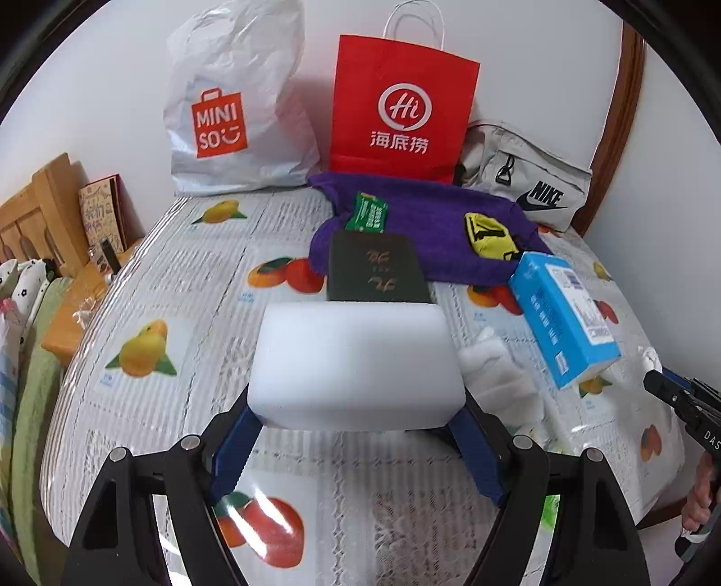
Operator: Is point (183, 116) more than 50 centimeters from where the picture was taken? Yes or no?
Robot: No.
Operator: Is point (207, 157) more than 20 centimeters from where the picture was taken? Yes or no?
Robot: Yes.
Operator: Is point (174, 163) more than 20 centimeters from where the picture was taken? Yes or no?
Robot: Yes.
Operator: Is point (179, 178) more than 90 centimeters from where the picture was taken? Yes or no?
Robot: No.
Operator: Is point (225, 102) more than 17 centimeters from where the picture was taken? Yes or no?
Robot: Yes.
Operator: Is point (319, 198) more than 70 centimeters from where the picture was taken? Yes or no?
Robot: No.
